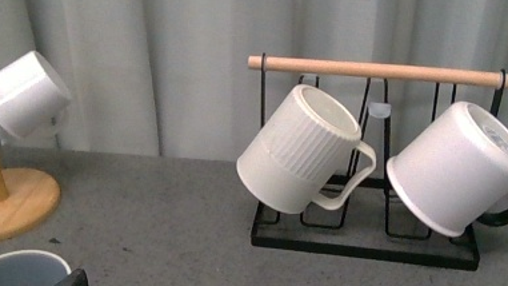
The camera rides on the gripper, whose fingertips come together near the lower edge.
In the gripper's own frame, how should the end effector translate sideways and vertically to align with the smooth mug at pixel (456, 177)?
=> 15.9 centimeters right, 16.0 centimeters down
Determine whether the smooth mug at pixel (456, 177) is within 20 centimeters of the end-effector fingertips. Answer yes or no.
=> no
